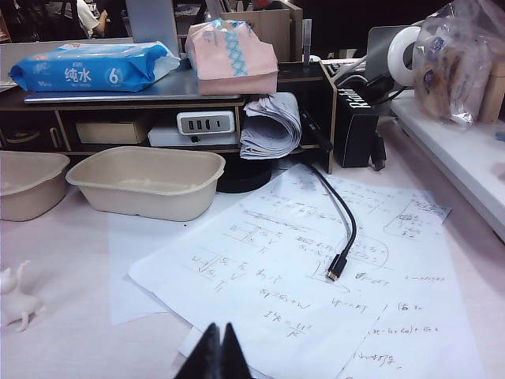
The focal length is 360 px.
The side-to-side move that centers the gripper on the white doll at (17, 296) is 19.5 cm left.
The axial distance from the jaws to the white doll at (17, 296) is 14.4 cm.
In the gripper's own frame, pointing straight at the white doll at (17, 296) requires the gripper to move down.
